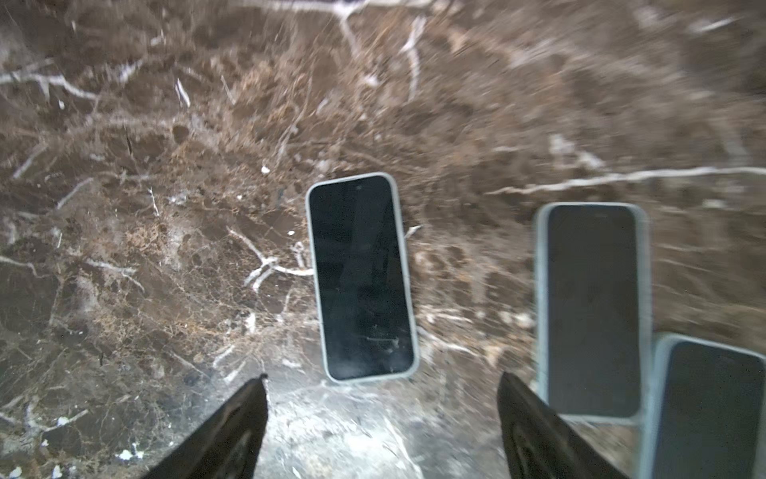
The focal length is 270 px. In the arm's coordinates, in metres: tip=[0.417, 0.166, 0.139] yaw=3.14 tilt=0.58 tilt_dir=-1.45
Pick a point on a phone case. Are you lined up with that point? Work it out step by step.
Phone case: pixel (395, 200)
Spot straight below the gripper: (391, 323)
Error right in the picture ≈ 0.004 m
Error up in the picture ≈ 0.091 m
Picture right, in the arm's axes = (cos(yaw), sin(yaw)) = (cos(3.14), sin(3.14)) = (-1.000, 0.002)
Picture up, in the arm's axes = (-sin(yaw), cos(yaw)) = (-0.002, -1.000)
Move = error right * picture right + error up * picture up = 0.004 * (-1.000, 0.002) + 0.091 * (-0.002, -1.000) = (-0.004, -0.091) m
Goal = tip + move = (0.417, 0.166) + (-0.004, -0.091) = (0.413, 0.075) m
Distance to move = sqrt((-0.004)^2 + (-0.091)^2) = 0.091 m
Lined up (within 0.02 m)? 0.091 >= 0.02, so no
